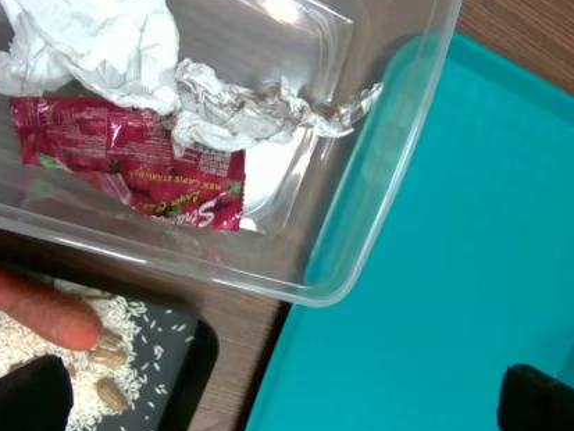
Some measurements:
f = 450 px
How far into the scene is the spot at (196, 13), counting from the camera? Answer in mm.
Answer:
280 millimetres
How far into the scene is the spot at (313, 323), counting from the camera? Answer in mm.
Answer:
346 millimetres
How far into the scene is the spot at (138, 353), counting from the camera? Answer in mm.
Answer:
312 millimetres
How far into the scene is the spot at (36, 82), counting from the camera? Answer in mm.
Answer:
237 millimetres
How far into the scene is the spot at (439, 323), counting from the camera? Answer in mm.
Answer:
378 millimetres
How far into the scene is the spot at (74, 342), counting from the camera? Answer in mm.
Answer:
272 millimetres
